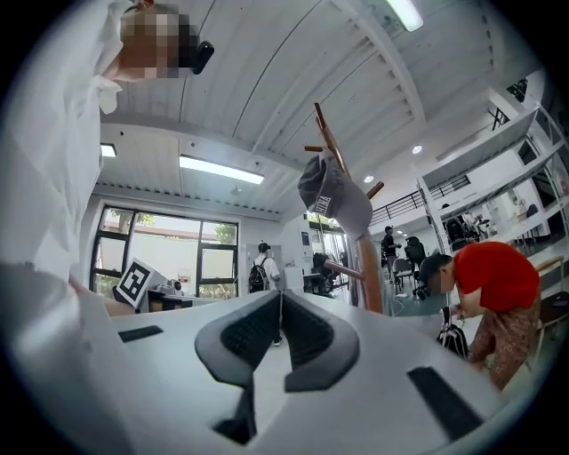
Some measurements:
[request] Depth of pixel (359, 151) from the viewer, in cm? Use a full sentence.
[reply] Pixel (359, 151) lies at roughly 196.9 centimeters from the camera.
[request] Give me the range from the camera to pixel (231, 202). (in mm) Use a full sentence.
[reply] Pixel (231, 202) appears at a camera distance of 3233 millimeters.
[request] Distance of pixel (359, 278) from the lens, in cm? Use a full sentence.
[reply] The camera sees pixel (359, 278) at a depth of 27.1 centimeters.
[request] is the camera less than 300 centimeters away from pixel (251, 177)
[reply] yep
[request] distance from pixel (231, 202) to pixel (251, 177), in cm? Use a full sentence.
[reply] Pixel (251, 177) lies at a distance from pixel (231, 202) of about 160.0 centimeters.
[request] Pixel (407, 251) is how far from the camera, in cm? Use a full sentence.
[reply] The camera is separated from pixel (407, 251) by 209.6 centimeters.
